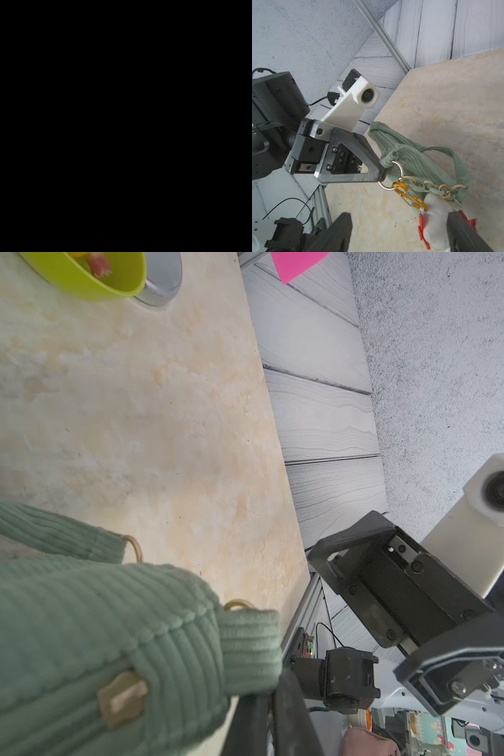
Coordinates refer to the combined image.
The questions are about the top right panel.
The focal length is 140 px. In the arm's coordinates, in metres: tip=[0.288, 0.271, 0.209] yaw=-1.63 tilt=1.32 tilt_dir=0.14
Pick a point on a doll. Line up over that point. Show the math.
Doll: pixel (435, 220)
Going straight down, the gripper lands at: (444, 237)
Offset right in the image ≈ -0.004 m
Offset up in the image ≈ 0.013 m
Image right, in the arm's axes = (cos(yaw), sin(yaw)) = (cos(-1.63), sin(-1.63)) = (-0.059, -0.998)
Image up, in the arm's axes = (-sin(yaw), cos(yaw)) = (0.998, -0.059)
Move = offset right × image right + offset up × image up = -0.004 × (-0.059, -0.998) + 0.013 × (0.998, -0.059) = (0.013, 0.003) m
New position = tip + move = (0.288, 0.271) + (0.013, 0.003) = (0.301, 0.274) m
Length of the move = √(0.013² + 0.003²) = 0.013 m
Lined up before moving (within 0.02 m)? 0.013 < 0.02, so yes
